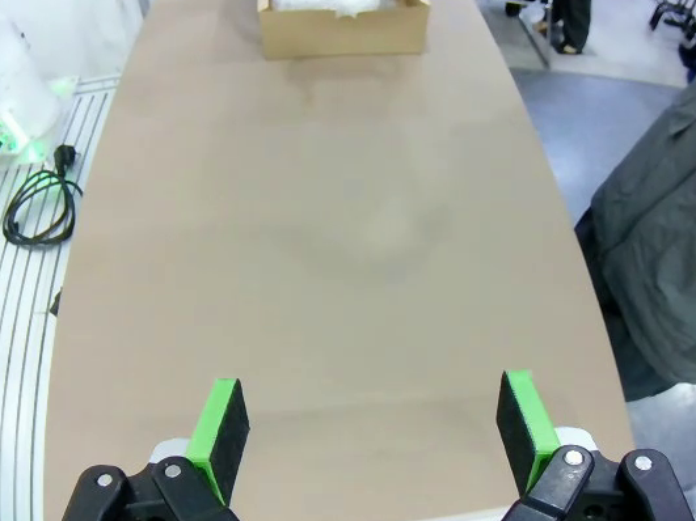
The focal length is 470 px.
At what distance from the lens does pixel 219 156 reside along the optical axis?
0.57 meters

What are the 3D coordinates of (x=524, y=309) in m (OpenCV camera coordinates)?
(0.185, 0.052, 0.478)

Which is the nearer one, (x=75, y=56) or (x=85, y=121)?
(x=85, y=121)

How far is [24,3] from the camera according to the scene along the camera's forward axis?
1399 mm

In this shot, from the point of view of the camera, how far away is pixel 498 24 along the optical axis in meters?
2.30

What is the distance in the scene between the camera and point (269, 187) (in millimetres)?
546

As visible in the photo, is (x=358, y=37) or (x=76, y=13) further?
(x=76, y=13)

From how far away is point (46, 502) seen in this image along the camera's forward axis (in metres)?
0.36

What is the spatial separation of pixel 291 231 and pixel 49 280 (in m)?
0.41

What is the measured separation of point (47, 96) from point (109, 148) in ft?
1.08

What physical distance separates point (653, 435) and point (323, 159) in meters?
1.41

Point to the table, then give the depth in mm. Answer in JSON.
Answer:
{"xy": [313, 229], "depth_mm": 519}

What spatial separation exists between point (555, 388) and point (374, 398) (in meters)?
0.18

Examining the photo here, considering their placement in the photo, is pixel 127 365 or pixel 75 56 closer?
pixel 127 365

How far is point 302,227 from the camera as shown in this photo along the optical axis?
520 mm

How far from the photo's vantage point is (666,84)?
218.5 centimetres

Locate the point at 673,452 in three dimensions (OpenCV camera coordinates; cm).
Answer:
(105.5, 63.6, 121.8)

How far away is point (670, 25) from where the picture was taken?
2.54 metres
